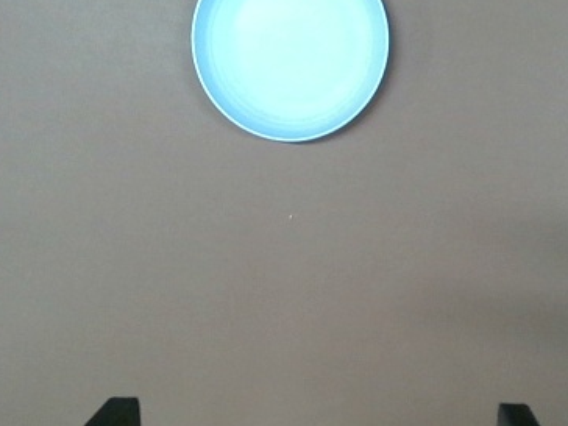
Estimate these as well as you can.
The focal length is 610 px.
- Distance of the surface at x=147, y=228 from the lens? Roughly is fine.
- 690 millimeters.
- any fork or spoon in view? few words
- No, none in view.
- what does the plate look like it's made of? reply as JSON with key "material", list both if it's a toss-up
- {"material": "plastic or ceramic"}
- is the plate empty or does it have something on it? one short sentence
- The plate is empty.
